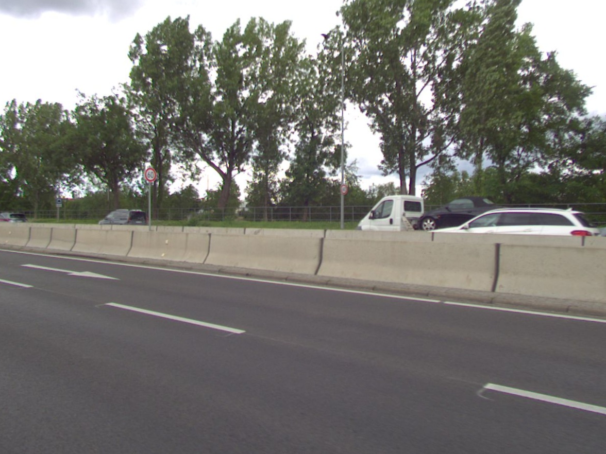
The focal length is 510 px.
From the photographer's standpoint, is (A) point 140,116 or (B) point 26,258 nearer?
(B) point 26,258

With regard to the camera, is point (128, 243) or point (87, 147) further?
point (87, 147)

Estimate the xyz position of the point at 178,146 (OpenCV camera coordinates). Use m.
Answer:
(-14.70, -9.20, 59.62)

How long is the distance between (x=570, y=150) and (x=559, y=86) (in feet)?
12.9

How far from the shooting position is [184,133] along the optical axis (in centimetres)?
4790

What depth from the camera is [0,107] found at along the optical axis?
71200mm

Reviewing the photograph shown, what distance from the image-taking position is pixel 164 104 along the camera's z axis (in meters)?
45.2

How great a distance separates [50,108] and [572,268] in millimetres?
80956

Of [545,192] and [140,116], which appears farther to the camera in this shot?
[140,116]

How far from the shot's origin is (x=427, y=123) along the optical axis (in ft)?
117

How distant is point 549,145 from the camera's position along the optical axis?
103 feet

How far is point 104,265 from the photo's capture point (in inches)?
533

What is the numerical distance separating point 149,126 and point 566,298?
160ft

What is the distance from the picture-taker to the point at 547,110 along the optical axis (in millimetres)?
29797

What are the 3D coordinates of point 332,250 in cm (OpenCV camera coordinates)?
(59, 45, 1025)

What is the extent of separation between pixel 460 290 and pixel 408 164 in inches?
1126

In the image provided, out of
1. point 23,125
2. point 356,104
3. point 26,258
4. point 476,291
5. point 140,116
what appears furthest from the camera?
point 23,125

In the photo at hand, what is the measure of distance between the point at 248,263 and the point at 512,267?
18.7ft

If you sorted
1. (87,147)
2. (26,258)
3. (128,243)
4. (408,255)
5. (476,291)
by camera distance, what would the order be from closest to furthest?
(476,291) < (408,255) < (128,243) < (26,258) < (87,147)

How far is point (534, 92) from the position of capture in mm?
29325

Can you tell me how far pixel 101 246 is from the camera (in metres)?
16.0

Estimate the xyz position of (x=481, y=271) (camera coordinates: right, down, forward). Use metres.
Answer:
(2.84, 0.68, 8.34)

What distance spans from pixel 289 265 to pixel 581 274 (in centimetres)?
542
